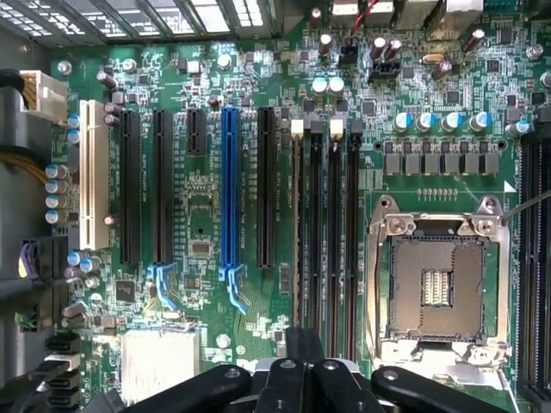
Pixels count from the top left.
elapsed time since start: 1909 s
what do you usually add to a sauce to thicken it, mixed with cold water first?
cornstarch

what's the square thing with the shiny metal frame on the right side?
an empty CPU socket

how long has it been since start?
It has been 1909 s since start.

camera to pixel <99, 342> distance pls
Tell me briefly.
Maybe 0.209 m.

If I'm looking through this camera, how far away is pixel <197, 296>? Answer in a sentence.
It's 0.203 m away.

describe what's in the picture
A computer motherboard with expansion slots, memory slots and an empty processor socket, with a black gripper at the bottom edge.

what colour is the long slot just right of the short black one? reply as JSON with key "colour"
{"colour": "blue"}

